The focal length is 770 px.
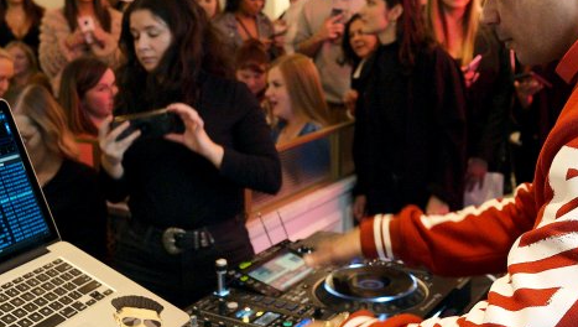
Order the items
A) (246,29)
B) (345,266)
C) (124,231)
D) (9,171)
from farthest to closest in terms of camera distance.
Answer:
(246,29) → (124,231) → (345,266) → (9,171)

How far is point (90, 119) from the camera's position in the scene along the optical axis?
3110 mm

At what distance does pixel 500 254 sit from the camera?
4.69 ft

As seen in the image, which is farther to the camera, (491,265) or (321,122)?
(321,122)

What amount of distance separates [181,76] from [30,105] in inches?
26.6

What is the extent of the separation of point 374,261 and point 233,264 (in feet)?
1.95

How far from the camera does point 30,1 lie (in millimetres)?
4845

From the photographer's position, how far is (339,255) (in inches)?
61.2

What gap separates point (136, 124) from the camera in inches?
80.4

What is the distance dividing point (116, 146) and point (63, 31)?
2859 millimetres

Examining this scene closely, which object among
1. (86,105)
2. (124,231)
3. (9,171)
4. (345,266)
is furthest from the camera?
(86,105)

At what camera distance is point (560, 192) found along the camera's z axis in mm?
896

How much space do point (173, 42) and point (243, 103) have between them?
271 millimetres

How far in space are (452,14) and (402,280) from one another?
94.8 inches

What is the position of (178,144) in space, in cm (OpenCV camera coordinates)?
(-32, -6, 227)

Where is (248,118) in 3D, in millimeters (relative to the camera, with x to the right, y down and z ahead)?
(-121, -136, 2336)

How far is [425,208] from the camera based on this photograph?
344 centimetres

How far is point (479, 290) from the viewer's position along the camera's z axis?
214 centimetres

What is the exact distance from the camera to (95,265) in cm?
141

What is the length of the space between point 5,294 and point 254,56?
267 centimetres

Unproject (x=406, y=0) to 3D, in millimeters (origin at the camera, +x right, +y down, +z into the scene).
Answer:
(519, -714, 3355)

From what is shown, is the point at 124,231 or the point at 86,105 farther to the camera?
the point at 86,105

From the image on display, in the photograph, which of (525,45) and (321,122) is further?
(321,122)
